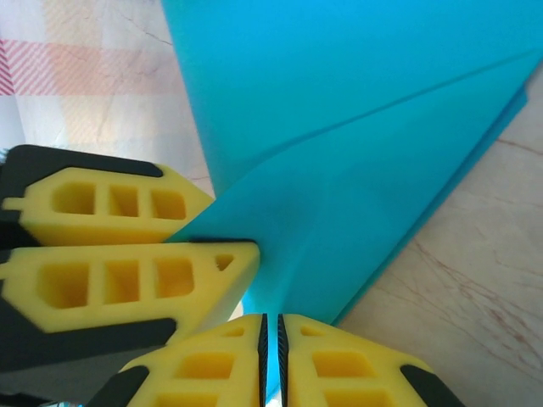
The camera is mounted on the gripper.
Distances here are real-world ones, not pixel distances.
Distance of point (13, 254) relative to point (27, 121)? Just about 53.0 centimetres.
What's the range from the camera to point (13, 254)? The depth is 7.0 centimetres.
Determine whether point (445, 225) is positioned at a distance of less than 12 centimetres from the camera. yes
